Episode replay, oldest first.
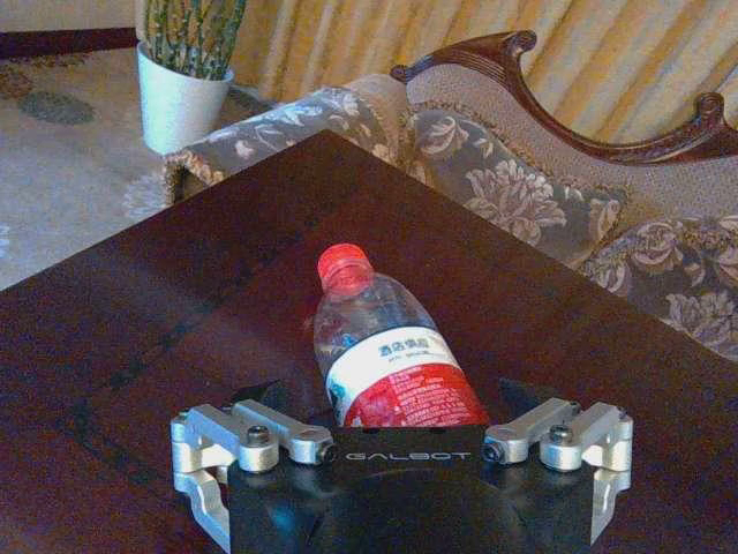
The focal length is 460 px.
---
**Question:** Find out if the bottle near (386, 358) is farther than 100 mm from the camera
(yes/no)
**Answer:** yes

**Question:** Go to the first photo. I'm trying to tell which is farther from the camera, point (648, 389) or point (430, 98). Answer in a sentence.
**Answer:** Measured from the camera, the farther of point (648, 389) and point (430, 98) is point (430, 98).

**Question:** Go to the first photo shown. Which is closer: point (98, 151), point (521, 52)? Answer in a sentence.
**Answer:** Comparing point (98, 151) with point (521, 52), the nearer to the camera is point (521, 52).

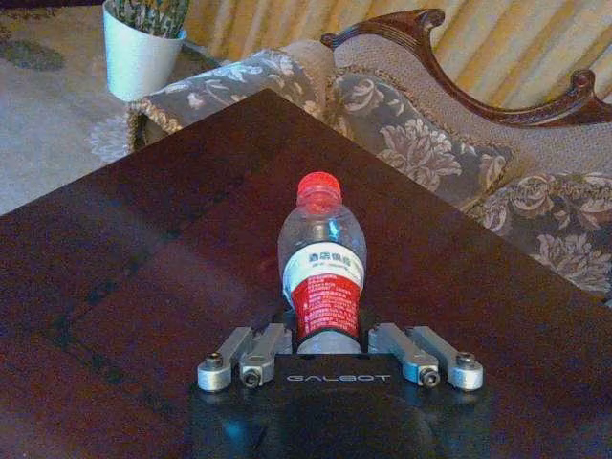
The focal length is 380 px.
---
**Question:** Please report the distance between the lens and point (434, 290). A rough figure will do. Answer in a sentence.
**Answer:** Point (434, 290) is at a depth of 342 mm.

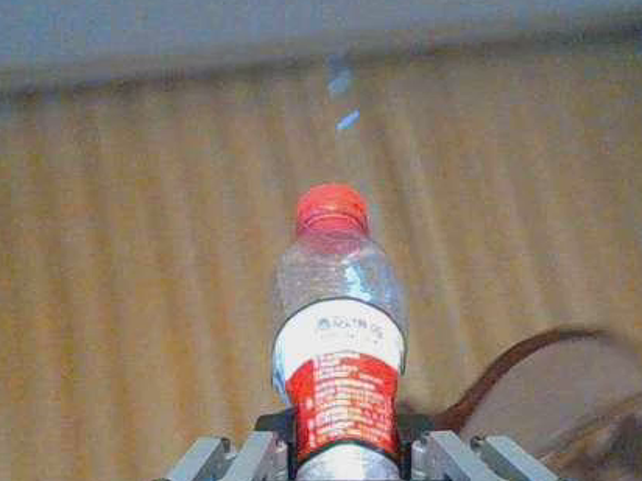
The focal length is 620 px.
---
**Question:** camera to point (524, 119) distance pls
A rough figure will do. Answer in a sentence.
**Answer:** In camera coordinates, point (524, 119) has a depth of 2089 mm.

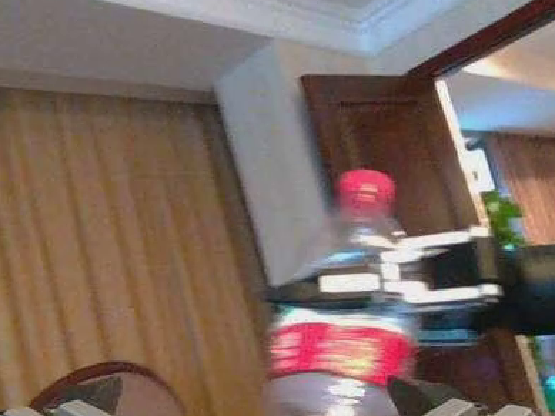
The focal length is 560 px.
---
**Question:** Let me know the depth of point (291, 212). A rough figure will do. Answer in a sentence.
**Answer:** In camera coordinates, point (291, 212) has a depth of 2520 mm.

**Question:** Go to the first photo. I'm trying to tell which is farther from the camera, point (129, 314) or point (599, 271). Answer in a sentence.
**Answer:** Of the pair point (129, 314) and point (599, 271), the one farther out is point (599, 271).

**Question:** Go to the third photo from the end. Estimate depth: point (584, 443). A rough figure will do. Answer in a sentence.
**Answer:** The range from the camera to point (584, 443) is 291 mm.

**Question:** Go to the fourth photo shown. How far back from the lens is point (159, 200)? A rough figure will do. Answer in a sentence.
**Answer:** From the look of it, point (159, 200) is 2865 mm from the camera.

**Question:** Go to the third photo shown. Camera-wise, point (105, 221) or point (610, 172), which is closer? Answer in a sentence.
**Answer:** Of the two, point (105, 221) and point (610, 172), the one nearest the camera is point (105, 221).

